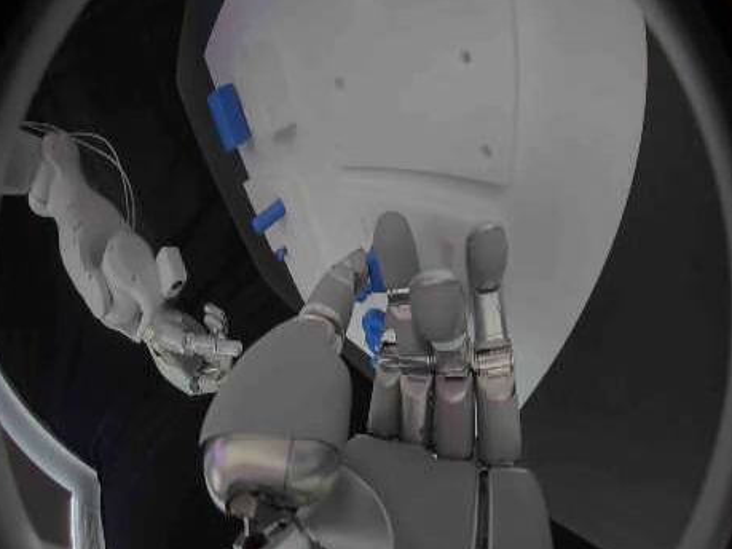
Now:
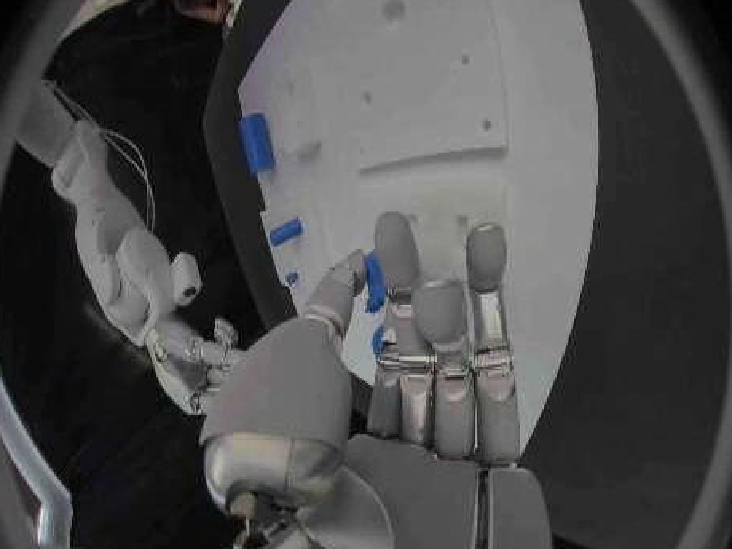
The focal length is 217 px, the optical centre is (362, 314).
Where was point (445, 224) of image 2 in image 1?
[430, 244]
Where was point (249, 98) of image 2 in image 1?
[217, 65]
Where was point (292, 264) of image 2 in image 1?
[280, 242]
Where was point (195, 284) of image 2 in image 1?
[181, 278]
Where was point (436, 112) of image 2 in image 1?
[424, 119]
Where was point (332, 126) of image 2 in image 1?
[307, 110]
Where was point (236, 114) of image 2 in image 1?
[207, 80]
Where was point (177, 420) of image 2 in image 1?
hidden
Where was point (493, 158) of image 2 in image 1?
[490, 185]
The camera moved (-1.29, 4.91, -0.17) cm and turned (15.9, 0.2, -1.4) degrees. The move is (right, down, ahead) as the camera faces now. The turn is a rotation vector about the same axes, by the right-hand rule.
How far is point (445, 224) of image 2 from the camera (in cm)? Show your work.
In image 1: (430, 244)
Lens distortion: too large to triangulate
Depth by eye ≈ 12.9 cm
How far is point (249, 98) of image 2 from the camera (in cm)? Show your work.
In image 1: (217, 65)
Lens distortion: too large to triangulate
Depth by eye ≈ 22.1 cm
